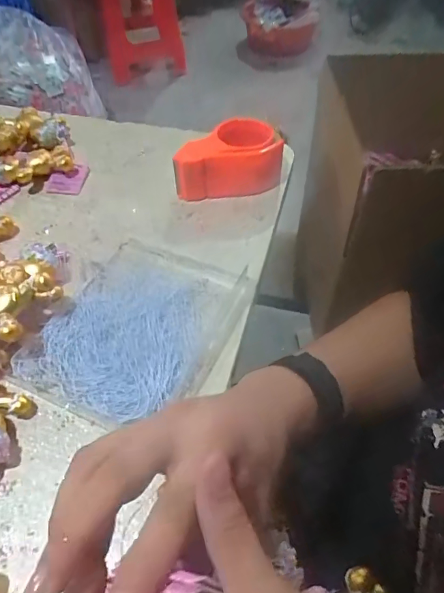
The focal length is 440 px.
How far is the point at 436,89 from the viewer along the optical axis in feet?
2.357

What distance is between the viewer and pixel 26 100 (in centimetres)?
149.2

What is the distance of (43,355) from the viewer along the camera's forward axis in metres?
0.424

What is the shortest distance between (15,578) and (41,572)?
195 millimetres

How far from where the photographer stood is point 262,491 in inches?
9.60

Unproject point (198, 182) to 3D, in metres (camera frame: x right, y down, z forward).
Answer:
(-0.030, -0.148, 0.568)

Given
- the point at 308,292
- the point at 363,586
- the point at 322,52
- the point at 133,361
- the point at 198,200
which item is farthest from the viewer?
the point at 322,52

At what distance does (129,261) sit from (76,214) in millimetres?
127

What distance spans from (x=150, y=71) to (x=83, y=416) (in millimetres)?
2442

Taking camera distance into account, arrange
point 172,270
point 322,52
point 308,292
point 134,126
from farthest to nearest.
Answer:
point 322,52, point 308,292, point 134,126, point 172,270

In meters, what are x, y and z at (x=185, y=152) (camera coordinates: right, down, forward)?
(-0.045, -0.179, 0.548)

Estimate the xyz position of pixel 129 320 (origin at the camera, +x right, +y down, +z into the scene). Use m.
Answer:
(-0.096, 0.025, 0.454)

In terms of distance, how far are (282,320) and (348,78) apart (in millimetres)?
733

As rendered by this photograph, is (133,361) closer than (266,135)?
Yes

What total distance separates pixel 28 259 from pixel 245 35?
8.219 ft

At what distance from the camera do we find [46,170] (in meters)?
0.613

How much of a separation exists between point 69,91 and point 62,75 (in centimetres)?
14.0

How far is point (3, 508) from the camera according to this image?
35.3cm

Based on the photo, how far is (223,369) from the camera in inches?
16.80

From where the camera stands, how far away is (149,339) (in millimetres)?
438

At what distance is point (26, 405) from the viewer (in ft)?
1.289

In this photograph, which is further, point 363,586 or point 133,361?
point 133,361

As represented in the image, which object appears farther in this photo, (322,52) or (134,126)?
(322,52)
